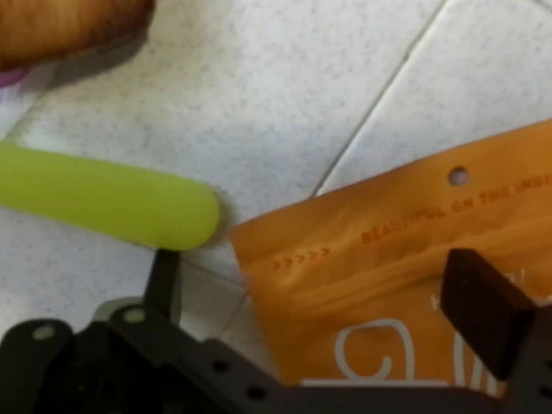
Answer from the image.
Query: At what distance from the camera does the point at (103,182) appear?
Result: The point at (103,182) sits about 13.4 cm away.
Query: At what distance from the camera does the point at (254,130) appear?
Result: The point at (254,130) sits about 14.2 cm away.
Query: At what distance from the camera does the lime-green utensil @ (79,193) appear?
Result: The lime-green utensil @ (79,193) sits about 13.3 cm away.
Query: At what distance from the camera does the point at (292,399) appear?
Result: The point at (292,399) sits about 8.3 cm away.
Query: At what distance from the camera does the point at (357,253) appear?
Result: The point at (357,253) sits about 16.1 cm away.
